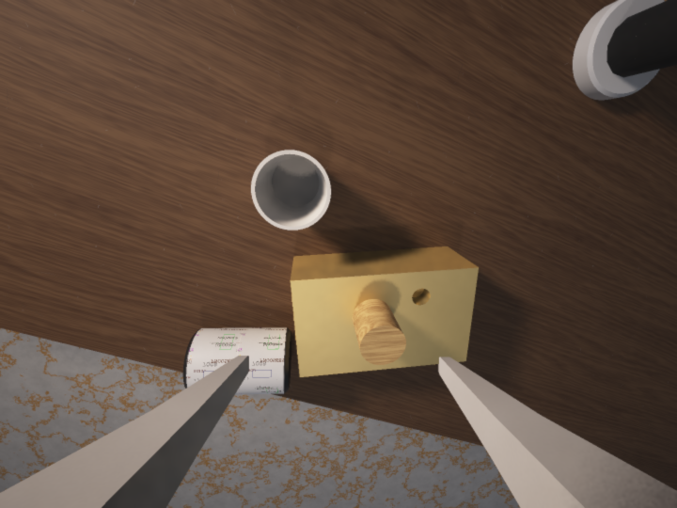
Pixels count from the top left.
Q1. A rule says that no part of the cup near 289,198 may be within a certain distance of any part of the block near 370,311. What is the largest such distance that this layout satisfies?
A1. 5 centimetres

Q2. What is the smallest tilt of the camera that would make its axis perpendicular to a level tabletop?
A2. 20°

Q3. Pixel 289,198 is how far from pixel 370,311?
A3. 15 centimetres

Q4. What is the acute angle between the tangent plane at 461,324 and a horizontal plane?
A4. 0°

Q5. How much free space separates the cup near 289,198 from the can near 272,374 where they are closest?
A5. 14 centimetres

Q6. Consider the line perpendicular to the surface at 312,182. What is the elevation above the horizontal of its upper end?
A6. 90°

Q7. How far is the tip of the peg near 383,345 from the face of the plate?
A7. 5 centimetres

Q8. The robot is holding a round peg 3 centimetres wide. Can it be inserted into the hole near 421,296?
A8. no

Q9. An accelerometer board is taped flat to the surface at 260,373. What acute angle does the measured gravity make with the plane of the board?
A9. 74°

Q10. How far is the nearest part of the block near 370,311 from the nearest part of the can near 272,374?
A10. 1 centimetre

